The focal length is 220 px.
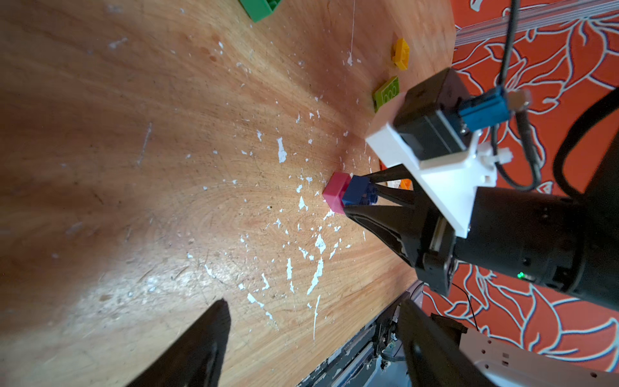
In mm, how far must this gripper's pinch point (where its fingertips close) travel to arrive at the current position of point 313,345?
200

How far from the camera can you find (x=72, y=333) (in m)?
0.099

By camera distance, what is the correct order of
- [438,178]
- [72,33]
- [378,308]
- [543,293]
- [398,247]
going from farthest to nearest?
[543,293] > [378,308] > [398,247] > [438,178] > [72,33]

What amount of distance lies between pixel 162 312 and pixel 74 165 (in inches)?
3.36

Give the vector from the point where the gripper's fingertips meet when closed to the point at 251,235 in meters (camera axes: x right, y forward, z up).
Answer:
(-0.048, 0.073, 0.015)

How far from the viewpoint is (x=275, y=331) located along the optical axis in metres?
0.202

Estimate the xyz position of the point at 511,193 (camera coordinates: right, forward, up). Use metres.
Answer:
(0.146, 0.160, -0.004)

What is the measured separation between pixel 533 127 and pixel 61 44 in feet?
2.904

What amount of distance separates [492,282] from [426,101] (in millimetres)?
739

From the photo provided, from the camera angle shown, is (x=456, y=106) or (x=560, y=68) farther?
(x=560, y=68)

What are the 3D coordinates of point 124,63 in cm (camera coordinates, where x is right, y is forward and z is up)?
(-8.9, 10.2, 5.5)

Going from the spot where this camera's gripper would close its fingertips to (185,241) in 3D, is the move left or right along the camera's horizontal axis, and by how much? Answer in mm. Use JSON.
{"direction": "left", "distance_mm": 78}

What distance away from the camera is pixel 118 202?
10.6cm

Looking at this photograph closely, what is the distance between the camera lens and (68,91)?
0.294ft

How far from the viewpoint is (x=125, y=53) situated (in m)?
0.101

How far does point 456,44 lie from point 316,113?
0.798m

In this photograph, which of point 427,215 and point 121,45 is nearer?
point 121,45

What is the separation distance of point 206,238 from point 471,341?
50.3 cm

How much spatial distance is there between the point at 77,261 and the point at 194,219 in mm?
51

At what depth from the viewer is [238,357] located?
0.172m

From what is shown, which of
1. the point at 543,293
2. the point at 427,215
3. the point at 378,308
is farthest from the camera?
the point at 543,293

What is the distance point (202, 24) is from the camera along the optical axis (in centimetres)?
12.5

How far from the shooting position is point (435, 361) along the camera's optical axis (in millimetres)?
66

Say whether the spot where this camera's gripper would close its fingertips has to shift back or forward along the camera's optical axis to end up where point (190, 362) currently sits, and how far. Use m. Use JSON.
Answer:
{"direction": "back", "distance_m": 0.026}

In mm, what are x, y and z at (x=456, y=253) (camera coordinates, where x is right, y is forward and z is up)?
(113, 171, -49)

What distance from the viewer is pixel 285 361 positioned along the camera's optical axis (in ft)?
0.715

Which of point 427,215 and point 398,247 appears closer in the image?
point 427,215
